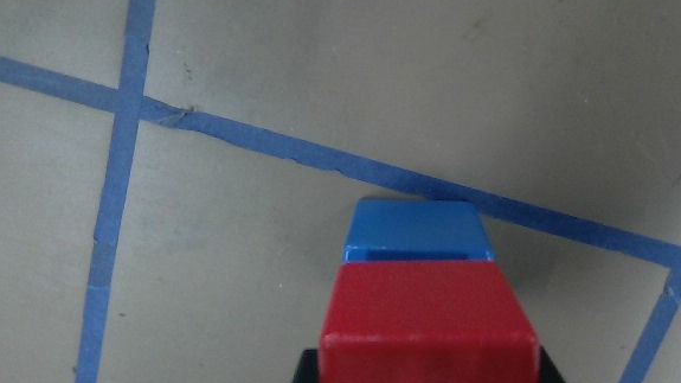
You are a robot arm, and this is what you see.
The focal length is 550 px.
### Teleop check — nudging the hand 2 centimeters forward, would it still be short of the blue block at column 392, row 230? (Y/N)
Y.

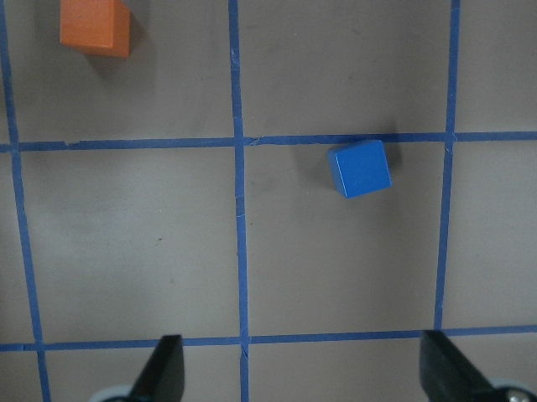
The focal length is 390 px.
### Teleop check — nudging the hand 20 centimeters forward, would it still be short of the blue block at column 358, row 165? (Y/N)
Y.

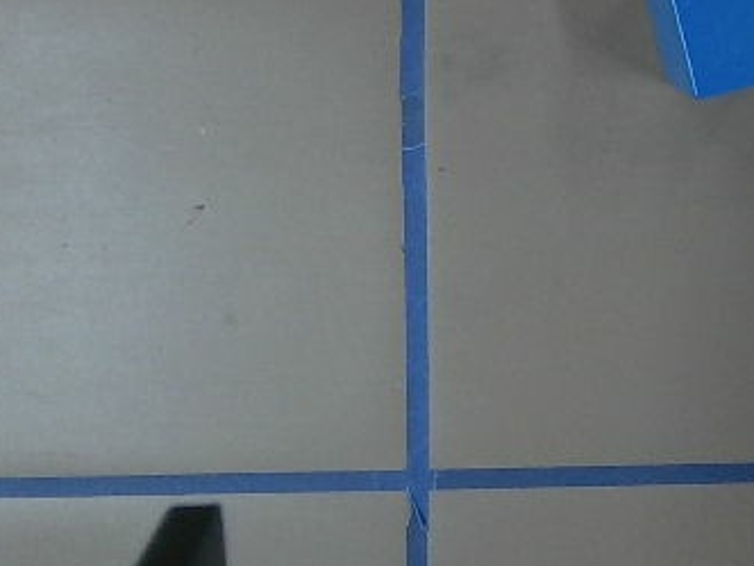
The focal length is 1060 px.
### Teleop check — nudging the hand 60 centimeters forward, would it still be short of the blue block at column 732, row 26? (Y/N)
N.

